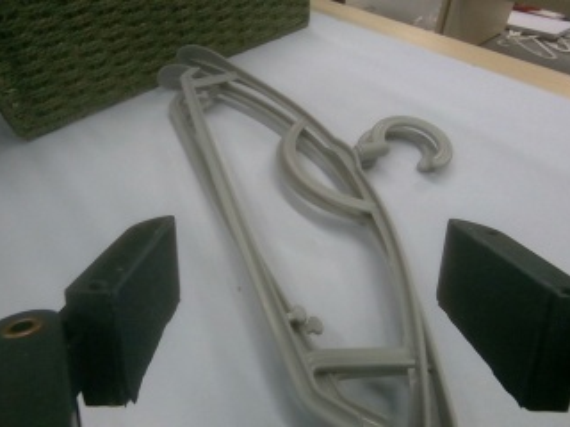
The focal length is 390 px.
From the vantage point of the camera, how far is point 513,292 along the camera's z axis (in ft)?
0.251

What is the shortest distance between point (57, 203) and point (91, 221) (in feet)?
0.130

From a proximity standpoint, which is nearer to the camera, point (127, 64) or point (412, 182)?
point (412, 182)

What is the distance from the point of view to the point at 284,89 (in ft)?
1.325

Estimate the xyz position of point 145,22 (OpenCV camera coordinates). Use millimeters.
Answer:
(-137, -188, 375)

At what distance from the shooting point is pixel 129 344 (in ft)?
0.231

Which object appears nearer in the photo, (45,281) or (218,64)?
(45,281)

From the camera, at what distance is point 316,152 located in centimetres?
32.6

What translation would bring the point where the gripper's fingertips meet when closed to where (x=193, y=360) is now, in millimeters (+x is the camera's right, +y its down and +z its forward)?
(-56, 74, 97)

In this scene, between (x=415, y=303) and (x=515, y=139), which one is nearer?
(x=415, y=303)

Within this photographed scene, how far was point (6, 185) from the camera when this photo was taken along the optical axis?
0.314 m

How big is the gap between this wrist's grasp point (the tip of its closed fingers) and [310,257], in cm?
14.5

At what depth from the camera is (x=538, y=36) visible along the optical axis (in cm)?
189.6

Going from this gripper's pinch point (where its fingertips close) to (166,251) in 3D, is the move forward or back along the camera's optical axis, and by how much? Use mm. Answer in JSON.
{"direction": "back", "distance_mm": 22}

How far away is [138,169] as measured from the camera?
12.71 inches

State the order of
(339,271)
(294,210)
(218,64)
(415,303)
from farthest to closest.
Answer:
(218,64) → (294,210) → (339,271) → (415,303)

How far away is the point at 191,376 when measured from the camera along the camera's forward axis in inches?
8.00

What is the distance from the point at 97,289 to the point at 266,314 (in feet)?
0.524

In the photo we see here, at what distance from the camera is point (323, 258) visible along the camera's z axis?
25.4cm

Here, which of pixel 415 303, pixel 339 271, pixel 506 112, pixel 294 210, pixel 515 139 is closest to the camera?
pixel 415 303

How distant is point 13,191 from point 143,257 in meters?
0.303

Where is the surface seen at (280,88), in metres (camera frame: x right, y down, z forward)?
(-0.005, -0.132, 0.406)

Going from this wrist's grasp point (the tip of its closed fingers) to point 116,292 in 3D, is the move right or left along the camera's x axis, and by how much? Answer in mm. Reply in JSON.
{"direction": "left", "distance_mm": 35}

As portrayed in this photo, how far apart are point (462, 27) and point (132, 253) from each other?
200.4cm

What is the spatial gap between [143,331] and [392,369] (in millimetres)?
148

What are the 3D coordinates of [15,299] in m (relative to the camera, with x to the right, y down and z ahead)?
(-0.171, 0.055, 0.238)

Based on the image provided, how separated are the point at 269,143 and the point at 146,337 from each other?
27.8 centimetres
